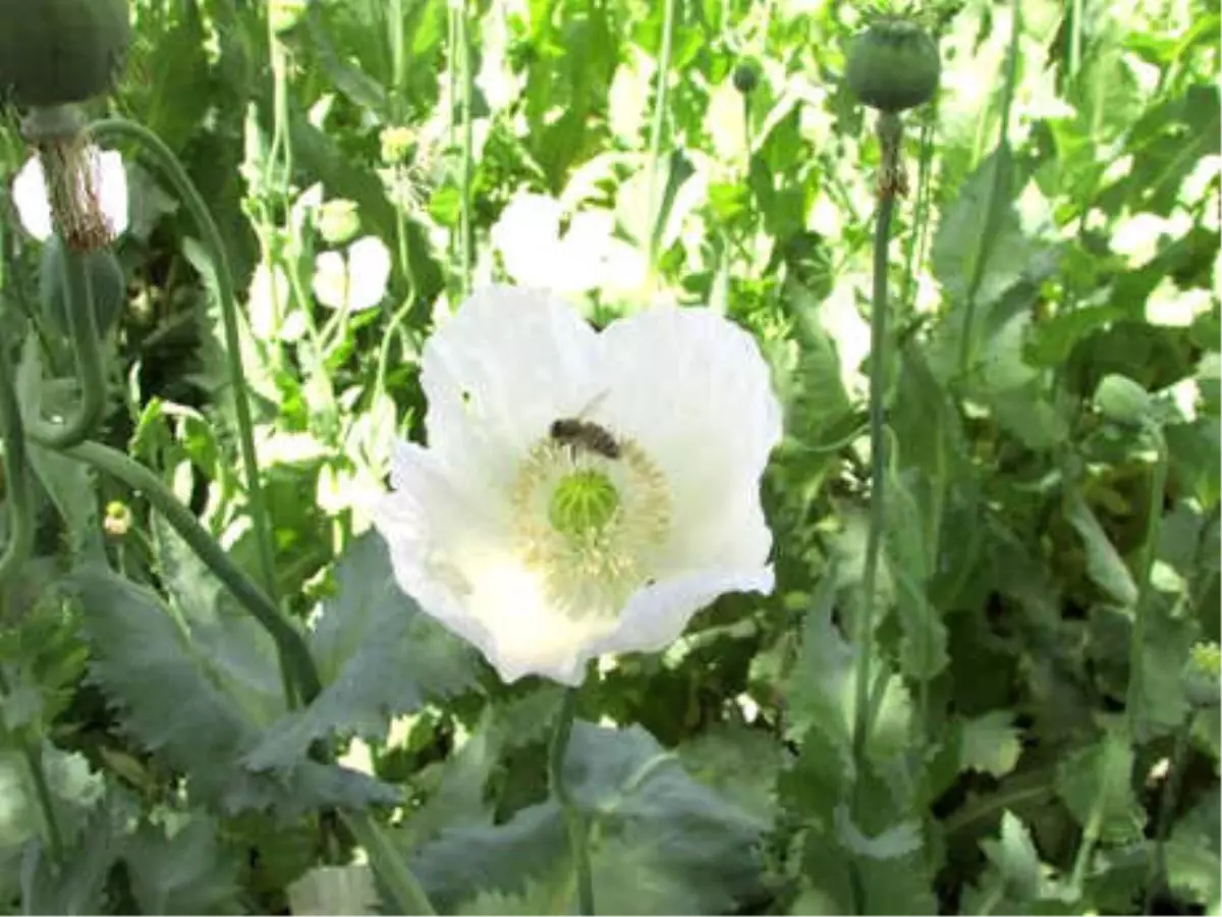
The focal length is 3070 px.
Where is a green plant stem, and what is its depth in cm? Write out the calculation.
Position in the image: (878, 441)
Endpoints: (857, 759), (887, 114)
Apparent size = sqrt((887 - 857)**2 + (759 - 114)**2) = 646 px
Actual size ~ 20.7 cm
Distance = focal length * actual size / apparent size = 3070 * 20.7 / 646 = 98.4 cm
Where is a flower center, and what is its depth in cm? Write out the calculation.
Position in the image: (591, 522)
Endpoints: (580, 442), (604, 616)
Apparent size = sqrt((604 - 580)**2 + (616 - 442)**2) = 176 px
Actual size ~ 5.2 cm
Distance = focal length * actual size / apparent size = 3070 * 5.2 / 176 = 90.7 cm
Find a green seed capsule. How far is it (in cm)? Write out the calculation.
Position in the image: (98, 282)
Endpoints: (39, 275), (126, 300)
Apparent size = sqrt((126 - 39)**2 + (300 - 275)**2) = 91 px
Actual size ~ 2.6 cm
Distance = focal length * actual size / apparent size = 3070 * 2.6 / 91 = 87.7 cm
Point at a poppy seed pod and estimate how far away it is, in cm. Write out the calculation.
Position in the image: (893, 65)
Endpoints: (844, 72), (940, 59)
Apparent size = sqrt((940 - 844)**2 + (72 - 59)**2) = 97 px
Actual size ~ 2.9 cm
Distance = focal length * actual size / apparent size = 3070 * 2.9 / 97 = 91.8 cm
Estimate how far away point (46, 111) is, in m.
0.809
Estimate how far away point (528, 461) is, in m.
0.920
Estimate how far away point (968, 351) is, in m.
1.318
